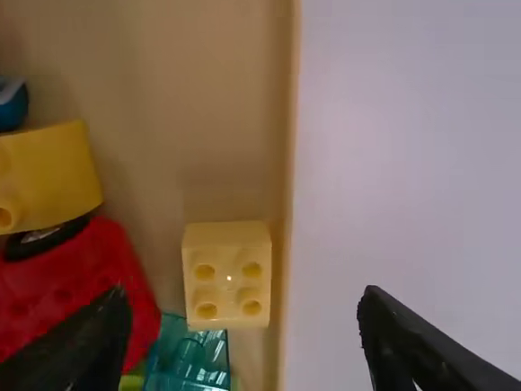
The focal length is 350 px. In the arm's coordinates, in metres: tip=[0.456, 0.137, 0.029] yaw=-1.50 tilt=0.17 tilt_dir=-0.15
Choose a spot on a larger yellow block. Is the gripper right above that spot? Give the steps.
Larger yellow block: pixel (17, 181)
Going straight down, the gripper lands at: (239, 249)
Offset right in the image ≈ -0.068 m
Offset up in the image ≈ 0.029 m
Image right, in the arm's axes = (cos(yaw), sin(yaw)) = (cos(-1.50), sin(-1.50)) = (0.071, -0.997)
Image up, in the arm's axes = (-sin(yaw), cos(yaw)) = (0.997, 0.071)
Move = offset right × image right + offset up × image up = -0.068 × (0.071, -0.997) + 0.029 × (0.997, 0.071) = (0.024, 0.070) m
Goal = tip + move = (0.456, 0.137) + (0.024, 0.070) = (0.480, 0.207) m
Length of the move = √(0.024² + 0.070²) = 0.074 m
Lined up (within 0.02 m)? 0.074 ≥ 0.02, so no
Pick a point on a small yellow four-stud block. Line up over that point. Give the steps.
Small yellow four-stud block: pixel (226, 275)
Going straight down, the gripper lands at: (239, 249)
Offset right in the image ≈ -0.005 m
Offset up in the image ≈ -0.011 m
Image right, in the arm's axes = (cos(yaw), sin(yaw)) = (cos(-1.50), sin(-1.50)) = (0.071, -0.997)
Image up, in the arm's axes = (-sin(yaw), cos(yaw)) = (0.997, 0.071)
Move = offset right × image right + offset up × image up = -0.005 × (0.071, -0.997) + (-0.011) × (0.997, 0.071) = (-0.011, 0.004) m
Goal = tip + move = (0.456, 0.137) + (-0.011, 0.004) = (0.445, 0.141) m
Length of the move = √((-0.011)² + 0.004²) = 0.012 m
Lined up to begin with (within 0.02 m)? 0.012 < 0.02, so yes
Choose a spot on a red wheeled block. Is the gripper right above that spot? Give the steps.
Red wheeled block: pixel (46, 301)
Going straight down, the gripper lands at: (239, 249)
Offset right in the image ≈ -0.064 m
Offset up in the image ≈ -0.011 m
Image right, in the arm's axes = (cos(yaw), sin(yaw)) = (cos(-1.50), sin(-1.50)) = (0.071, -0.997)
Image up, in the arm's axes = (-sin(yaw), cos(yaw)) = (0.997, 0.071)
Move = offset right × image right + offset up × image up = -0.064 × (0.071, -0.997) + (-0.011) × (0.997, 0.071) = (-0.016, 0.063) m
Goal = tip + move = (0.456, 0.137) + (-0.016, 0.063) = (0.440, 0.200) m
Length of the move = √((-0.016)² + 0.063²) = 0.065 m
Lined up (within 0.02 m)? 0.065 ≥ 0.02, so no
